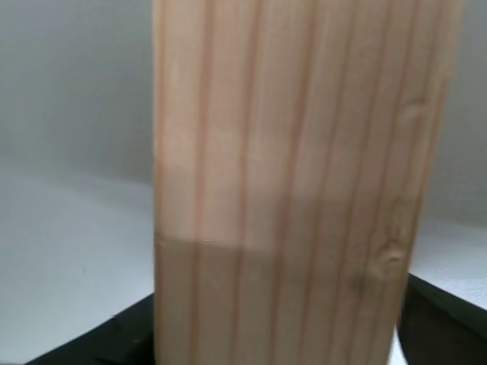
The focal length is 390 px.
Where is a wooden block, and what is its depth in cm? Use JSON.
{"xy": [302, 85], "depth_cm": 5.6}
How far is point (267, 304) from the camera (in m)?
0.07
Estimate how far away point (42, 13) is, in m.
0.12
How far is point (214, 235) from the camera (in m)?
0.06
